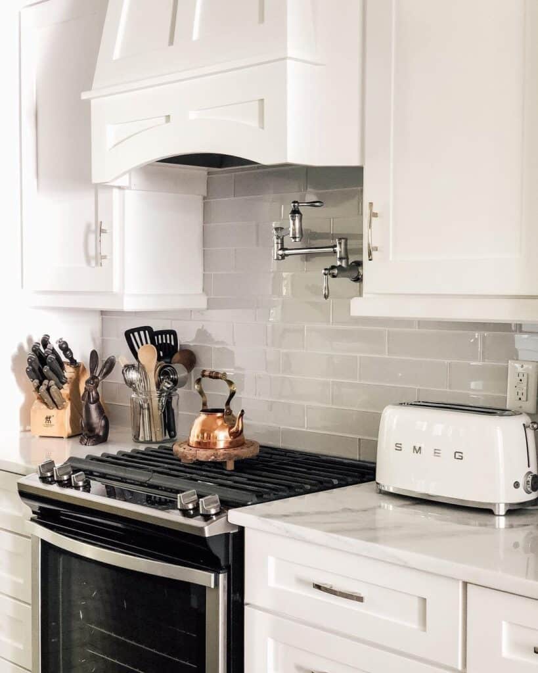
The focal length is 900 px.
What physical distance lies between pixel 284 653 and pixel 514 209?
108cm

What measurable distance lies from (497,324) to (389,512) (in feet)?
1.87

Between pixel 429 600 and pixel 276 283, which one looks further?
pixel 276 283

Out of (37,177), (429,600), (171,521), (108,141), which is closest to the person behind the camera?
(429,600)

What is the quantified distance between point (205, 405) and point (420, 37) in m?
1.25

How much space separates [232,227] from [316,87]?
2.73 feet

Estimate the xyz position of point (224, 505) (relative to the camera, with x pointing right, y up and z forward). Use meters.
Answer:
(-0.10, -0.40, 2.11)

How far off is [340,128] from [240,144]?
0.83 ft

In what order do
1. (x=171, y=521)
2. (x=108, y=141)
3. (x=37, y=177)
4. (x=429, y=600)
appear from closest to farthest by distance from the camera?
(x=429, y=600) < (x=171, y=521) < (x=108, y=141) < (x=37, y=177)

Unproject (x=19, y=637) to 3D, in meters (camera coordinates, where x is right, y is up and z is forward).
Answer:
(-0.77, -0.93, 2.78)

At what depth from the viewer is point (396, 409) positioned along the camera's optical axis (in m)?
2.13

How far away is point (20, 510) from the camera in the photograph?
8.97 feet

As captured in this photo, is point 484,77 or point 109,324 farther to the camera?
point 109,324

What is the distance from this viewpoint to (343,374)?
2629 millimetres

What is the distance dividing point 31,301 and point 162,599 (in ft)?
4.68

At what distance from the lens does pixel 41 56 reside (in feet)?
10.2

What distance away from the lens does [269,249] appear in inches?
111

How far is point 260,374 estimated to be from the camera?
9.42 ft

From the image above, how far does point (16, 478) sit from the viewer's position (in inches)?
107

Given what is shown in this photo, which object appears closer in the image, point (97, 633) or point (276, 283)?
point (97, 633)

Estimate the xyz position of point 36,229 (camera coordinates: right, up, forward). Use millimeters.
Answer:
(-818, 376, 3162)

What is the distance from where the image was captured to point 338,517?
6.50 feet

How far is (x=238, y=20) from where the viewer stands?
225 cm
